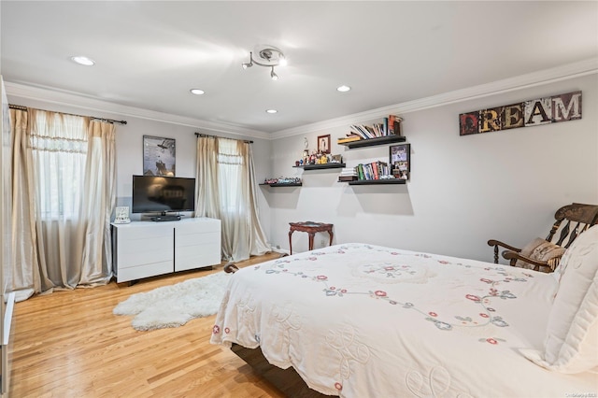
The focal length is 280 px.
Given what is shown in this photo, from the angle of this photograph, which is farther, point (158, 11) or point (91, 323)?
point (91, 323)

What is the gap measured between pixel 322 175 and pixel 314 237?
42.5 inches

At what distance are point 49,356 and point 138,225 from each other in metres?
1.83

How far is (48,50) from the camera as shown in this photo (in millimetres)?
2404

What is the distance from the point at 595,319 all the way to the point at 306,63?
2.54 meters

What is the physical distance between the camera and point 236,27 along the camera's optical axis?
2061 mm

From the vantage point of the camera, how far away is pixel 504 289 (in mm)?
1665

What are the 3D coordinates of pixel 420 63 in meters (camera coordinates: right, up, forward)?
(1.13, 1.26, 2.63)

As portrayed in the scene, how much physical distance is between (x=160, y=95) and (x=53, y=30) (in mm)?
1420

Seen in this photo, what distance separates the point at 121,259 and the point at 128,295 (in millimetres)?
513

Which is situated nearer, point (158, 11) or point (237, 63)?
point (158, 11)

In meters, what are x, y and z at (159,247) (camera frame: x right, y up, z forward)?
(-1.94, -0.67, 3.92)

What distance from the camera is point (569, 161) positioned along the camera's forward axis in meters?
2.71

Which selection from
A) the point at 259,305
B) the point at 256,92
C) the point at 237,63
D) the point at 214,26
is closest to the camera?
the point at 259,305

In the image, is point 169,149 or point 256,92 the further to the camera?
point 169,149

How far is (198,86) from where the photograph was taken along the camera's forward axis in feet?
10.5

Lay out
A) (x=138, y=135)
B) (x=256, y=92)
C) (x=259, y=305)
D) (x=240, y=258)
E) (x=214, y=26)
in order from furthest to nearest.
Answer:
(x=240, y=258) > (x=138, y=135) > (x=256, y=92) > (x=214, y=26) > (x=259, y=305)

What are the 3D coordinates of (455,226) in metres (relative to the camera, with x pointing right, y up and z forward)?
(1.89, -0.33, 3.40)

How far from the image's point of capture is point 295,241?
5.25 meters

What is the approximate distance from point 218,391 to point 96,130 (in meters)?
3.60

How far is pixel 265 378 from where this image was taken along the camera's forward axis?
1.89m

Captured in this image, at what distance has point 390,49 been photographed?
7.76 ft

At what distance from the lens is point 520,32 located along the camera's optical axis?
6.95 feet
